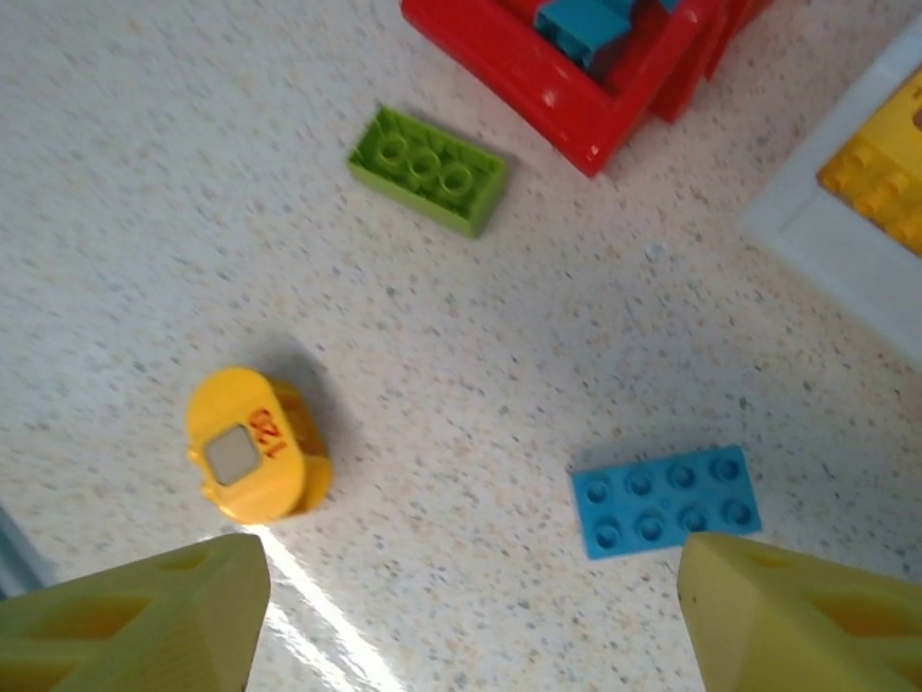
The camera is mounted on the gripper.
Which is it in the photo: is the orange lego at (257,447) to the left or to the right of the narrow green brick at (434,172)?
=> left
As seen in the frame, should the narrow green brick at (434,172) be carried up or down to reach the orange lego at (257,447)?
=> down
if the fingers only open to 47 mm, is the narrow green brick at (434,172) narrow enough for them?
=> yes
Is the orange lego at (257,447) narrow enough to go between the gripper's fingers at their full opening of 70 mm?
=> yes
